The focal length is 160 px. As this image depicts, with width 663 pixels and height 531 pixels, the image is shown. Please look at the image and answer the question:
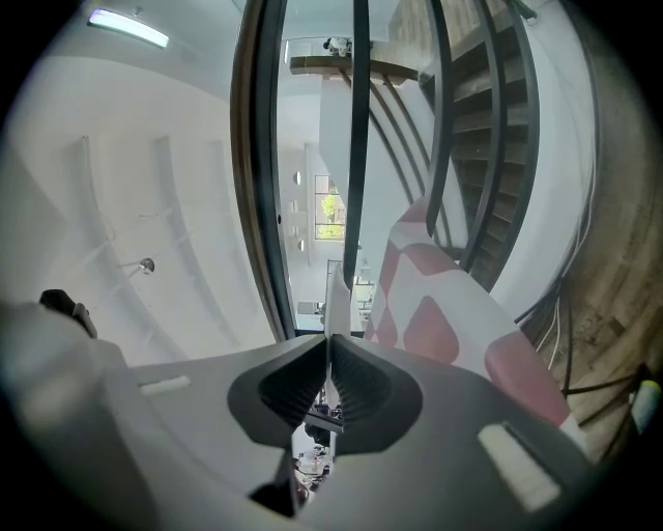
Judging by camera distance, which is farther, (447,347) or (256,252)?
(256,252)

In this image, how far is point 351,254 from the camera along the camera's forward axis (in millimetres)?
384

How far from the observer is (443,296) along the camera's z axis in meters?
0.120

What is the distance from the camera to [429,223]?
1.102 ft

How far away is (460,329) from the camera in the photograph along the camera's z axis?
93 mm

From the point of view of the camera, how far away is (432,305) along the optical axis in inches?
5.22

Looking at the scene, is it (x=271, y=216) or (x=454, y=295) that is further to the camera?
(x=271, y=216)

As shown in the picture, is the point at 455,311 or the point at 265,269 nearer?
the point at 455,311

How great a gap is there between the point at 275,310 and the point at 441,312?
1.475 ft

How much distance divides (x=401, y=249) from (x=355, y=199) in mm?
166

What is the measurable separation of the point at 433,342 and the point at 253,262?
39.6 centimetres

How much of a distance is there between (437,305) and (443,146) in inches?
13.79

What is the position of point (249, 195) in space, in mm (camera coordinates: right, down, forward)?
(-174, -139, 291)

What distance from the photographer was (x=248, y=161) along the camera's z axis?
0.256 metres

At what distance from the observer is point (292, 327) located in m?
0.521

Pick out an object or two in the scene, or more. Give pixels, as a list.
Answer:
- plate [337, 302]

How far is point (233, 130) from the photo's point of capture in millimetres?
222

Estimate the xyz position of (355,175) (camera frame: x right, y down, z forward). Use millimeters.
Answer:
(47, -175, 293)
